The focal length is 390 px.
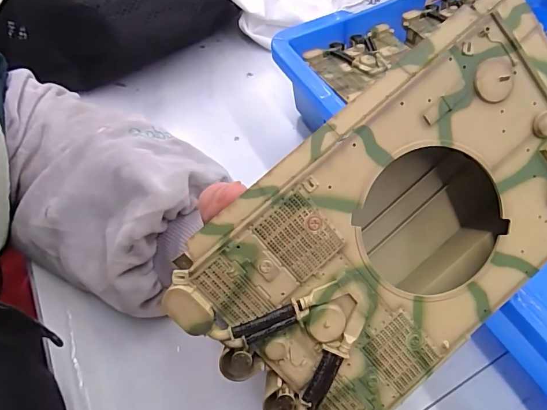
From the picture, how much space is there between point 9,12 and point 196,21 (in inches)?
7.00

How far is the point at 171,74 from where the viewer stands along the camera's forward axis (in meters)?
0.440

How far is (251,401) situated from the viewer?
0.244 m

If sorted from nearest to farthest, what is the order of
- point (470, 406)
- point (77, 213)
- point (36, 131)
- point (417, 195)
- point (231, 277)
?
point (231, 277), point (417, 195), point (470, 406), point (77, 213), point (36, 131)

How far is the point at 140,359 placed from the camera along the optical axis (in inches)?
10.53

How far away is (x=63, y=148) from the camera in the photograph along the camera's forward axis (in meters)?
0.284

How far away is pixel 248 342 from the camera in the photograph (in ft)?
0.433

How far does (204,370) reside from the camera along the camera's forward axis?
0.849ft

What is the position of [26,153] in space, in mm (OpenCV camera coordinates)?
(-162, -33, 287)

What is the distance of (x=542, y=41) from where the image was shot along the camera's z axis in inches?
5.88

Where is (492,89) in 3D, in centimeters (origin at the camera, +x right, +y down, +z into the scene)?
(8.0, -4.2, 13.4)

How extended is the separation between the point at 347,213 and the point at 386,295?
0.113 feet

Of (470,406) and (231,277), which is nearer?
(231,277)

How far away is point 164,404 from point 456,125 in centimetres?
23.3

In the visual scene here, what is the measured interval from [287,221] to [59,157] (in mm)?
208

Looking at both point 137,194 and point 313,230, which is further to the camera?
point 137,194

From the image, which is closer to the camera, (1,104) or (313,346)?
(313,346)

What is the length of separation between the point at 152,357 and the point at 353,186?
0.662 feet

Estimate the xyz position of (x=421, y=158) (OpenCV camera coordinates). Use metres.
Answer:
(0.067, -0.020, 0.170)

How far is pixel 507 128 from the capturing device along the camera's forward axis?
13.6 centimetres

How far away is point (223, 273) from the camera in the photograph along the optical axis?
133 millimetres

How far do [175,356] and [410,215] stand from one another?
0.606 ft

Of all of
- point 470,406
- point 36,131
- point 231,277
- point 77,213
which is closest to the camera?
point 231,277
